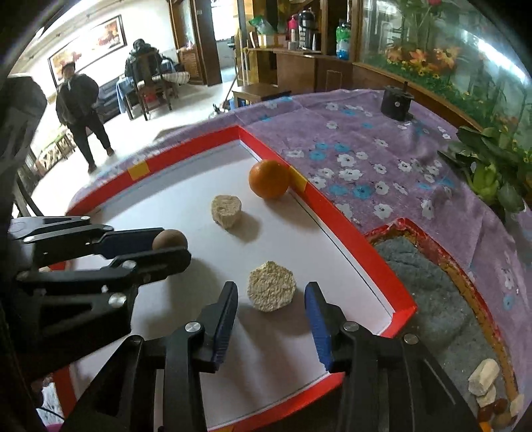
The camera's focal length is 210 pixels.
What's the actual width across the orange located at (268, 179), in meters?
0.034 meters
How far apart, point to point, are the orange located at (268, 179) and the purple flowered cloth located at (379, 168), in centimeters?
14.9 centimeters
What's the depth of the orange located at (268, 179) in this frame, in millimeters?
161 millimeters
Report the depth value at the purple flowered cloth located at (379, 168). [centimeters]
21.4 centimeters
